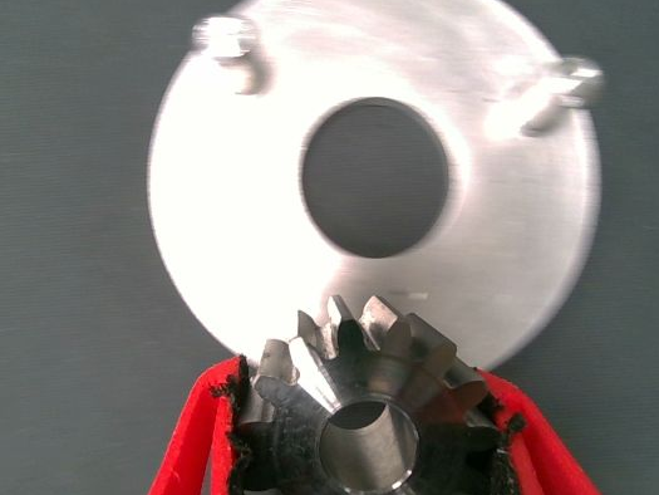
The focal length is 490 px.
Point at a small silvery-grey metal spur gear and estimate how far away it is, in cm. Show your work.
Pixel: (328, 418)
Edge pixels: (240, 427), (495, 427)
Apparent size = 495 - 240 = 255 px
True size ≈ 4.0 cm
Depth = focal length * true size / apparent size = 490 * 4.0 / 255 = 7.7 cm
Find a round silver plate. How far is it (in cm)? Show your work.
Pixel: (414, 37)
Edge pixels: (151, 159), (596, 169)
Apparent size = sqrt((596 - 151)^2 + (169 - 159)^2) = 445 px
True size ≈ 13.7 cm
Depth = focal length * true size / apparent size = 490 * 13.7 / 445 = 15.1 cm
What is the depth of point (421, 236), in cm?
15.3
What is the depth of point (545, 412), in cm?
15.4
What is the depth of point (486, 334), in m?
0.147
